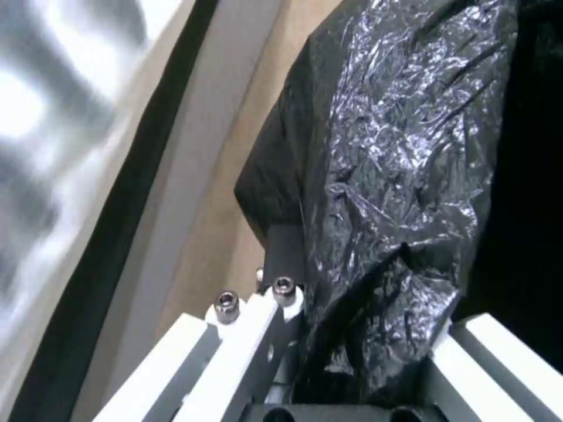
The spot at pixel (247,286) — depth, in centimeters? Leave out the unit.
49.5
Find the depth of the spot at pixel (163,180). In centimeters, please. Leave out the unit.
45.3
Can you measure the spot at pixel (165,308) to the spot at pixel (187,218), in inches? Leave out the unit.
5.0
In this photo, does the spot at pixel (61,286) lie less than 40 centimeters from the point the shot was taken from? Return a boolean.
true
